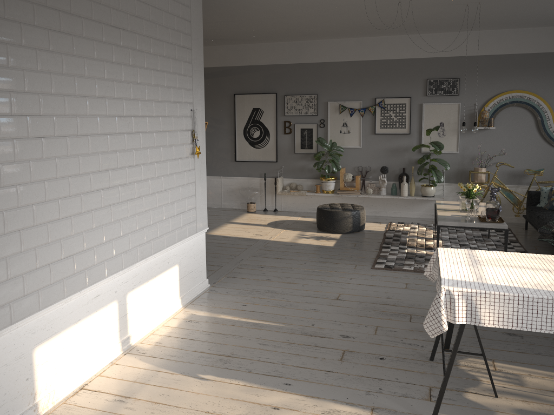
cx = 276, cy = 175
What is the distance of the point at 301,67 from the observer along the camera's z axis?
8.32 metres

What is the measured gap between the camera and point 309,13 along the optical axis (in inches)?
242

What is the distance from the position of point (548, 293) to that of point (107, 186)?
8.71ft

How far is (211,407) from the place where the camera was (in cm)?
275

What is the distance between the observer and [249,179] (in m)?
8.83

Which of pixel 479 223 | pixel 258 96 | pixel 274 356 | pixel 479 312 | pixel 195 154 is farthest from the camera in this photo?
pixel 258 96

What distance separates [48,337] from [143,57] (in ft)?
6.59

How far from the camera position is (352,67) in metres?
8.06

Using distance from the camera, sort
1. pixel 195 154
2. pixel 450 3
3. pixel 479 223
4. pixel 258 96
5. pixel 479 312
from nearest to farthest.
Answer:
pixel 479 312 → pixel 195 154 → pixel 479 223 → pixel 450 3 → pixel 258 96

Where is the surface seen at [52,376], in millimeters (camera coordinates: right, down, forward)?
(-1312, 1181, 2794)

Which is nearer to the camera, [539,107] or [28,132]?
[28,132]

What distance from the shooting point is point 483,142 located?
7586 mm

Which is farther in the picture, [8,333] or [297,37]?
[297,37]

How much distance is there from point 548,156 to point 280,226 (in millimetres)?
4243

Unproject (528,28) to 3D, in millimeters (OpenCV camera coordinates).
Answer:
(3803, -2206, 7229)

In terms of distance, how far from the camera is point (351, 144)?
8190mm

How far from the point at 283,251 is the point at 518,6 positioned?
13.6 feet

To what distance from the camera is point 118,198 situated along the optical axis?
3.31 meters

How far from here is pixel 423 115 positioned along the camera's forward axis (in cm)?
779

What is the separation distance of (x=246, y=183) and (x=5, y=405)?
6.52m

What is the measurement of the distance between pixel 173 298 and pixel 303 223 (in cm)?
375

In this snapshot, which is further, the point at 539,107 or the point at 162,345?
the point at 539,107

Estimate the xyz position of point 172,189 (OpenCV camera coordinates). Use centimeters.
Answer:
(-88, 13, 402)
